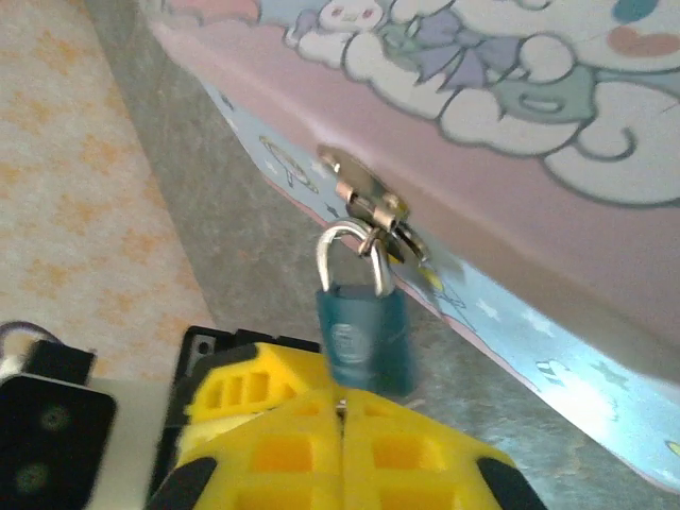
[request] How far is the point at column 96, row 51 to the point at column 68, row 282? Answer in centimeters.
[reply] 33.4
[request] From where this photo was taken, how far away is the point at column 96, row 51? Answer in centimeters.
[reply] 59.6
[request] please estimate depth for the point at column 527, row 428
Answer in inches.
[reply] 10.0
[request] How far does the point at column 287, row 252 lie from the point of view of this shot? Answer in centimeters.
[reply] 38.0
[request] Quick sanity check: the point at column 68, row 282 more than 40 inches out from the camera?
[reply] no
